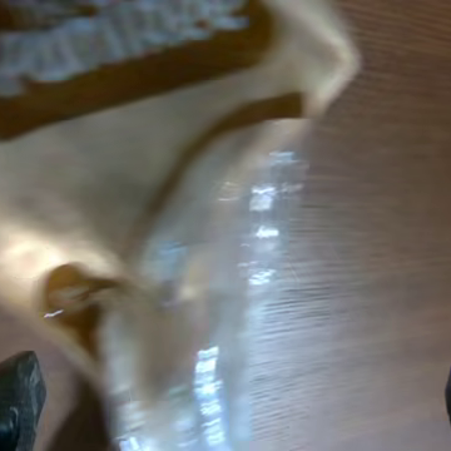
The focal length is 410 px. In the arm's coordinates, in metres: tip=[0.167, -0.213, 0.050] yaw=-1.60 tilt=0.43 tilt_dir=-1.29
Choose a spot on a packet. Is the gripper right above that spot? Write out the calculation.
Packet: at (78, 129)
Going straight down, the gripper lands at: (179, 275)
Error right in the picture ~ -0.030 m
Error up in the picture ~ 0.052 m
Picture right, in the arm's axes = (cos(yaw), sin(yaw)) = (cos(-1.60), sin(-1.60)) = (-0.029, -1.000)
Picture up, in the arm's axes = (-sin(yaw), cos(yaw)) = (1.000, -0.029)
Move = error right * picture right + error up * picture up = -0.030 * (-0.029, -1.000) + 0.052 * (1.000, -0.029) = (0.053, 0.028) m
Target = tip + move = (0.167, -0.213) + (0.053, 0.028) = (0.220, -0.185) m
Distance to move = sqrt(0.053**2 + 0.028**2) = 0.060 m
Lined up (within 0.02 m)? 0.060 >= 0.02, so no
